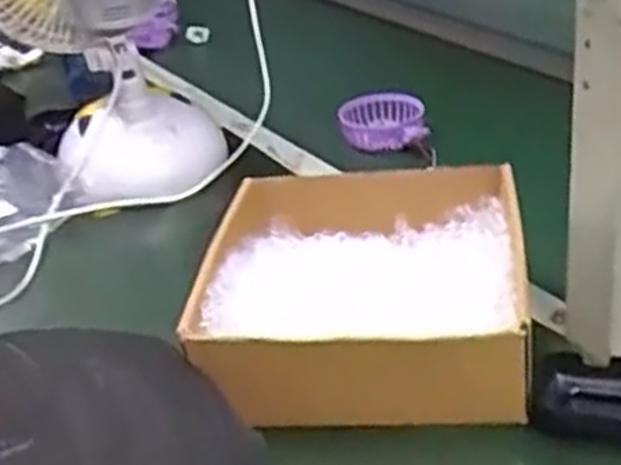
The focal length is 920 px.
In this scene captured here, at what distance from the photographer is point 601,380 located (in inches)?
21.59

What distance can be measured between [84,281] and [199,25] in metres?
0.570

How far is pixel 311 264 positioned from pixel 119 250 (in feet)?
0.988

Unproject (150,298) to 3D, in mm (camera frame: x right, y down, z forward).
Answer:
(-146, 59, 863)

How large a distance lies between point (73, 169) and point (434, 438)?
1.472ft

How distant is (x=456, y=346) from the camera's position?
51.0 cm

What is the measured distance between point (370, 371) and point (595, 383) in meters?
0.140

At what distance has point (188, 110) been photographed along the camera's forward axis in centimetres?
85.7

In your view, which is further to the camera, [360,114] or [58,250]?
[360,114]

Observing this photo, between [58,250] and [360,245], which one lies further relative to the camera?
[58,250]

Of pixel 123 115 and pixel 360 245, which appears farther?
pixel 123 115

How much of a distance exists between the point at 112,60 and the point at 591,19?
47.2cm

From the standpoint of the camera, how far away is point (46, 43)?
86.6 cm

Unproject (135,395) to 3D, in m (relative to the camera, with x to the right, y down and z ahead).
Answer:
(-0.094, 0.088, 0.517)

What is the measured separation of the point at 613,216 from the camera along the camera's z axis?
536 millimetres

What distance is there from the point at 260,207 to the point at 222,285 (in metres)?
0.106

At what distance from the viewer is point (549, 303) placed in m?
0.633

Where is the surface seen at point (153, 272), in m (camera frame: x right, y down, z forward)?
(-0.143, 0.036, 0.860)

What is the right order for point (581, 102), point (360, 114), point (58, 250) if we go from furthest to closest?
point (360, 114) > point (58, 250) > point (581, 102)

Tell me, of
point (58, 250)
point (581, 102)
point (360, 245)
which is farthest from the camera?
point (58, 250)

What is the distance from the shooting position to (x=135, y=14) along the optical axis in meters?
0.798

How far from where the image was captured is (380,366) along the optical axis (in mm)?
521

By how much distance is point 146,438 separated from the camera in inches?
19.14
